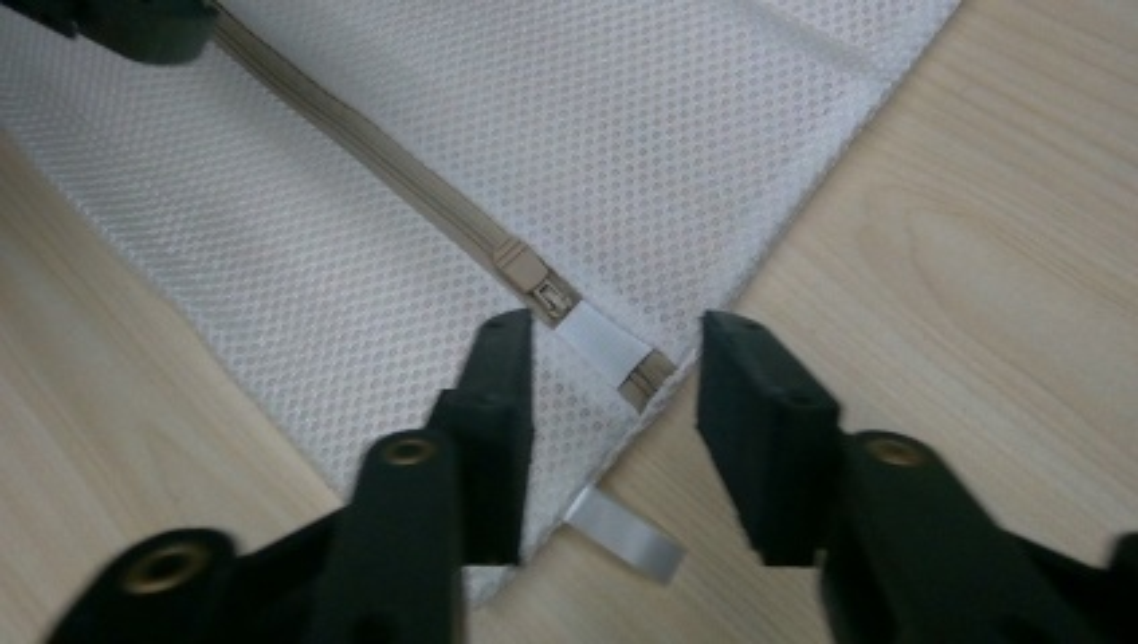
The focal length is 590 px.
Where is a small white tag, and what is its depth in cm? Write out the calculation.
Pixel: (626, 535)
Endpoints: (575, 501), (675, 568)
Span in the image = sqrt((675 - 575)**2 + (568 - 501)**2) = 120 px
Actual span ~ 3.0 cm
Distance from the camera = focal length * actual span / span in the image = 590 * 3.0 / 120 = 14.8 cm
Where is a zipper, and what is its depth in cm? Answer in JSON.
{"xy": [495, 248], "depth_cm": 17.6}
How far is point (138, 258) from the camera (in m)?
0.189
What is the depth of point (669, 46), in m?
0.188
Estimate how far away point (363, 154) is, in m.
0.191
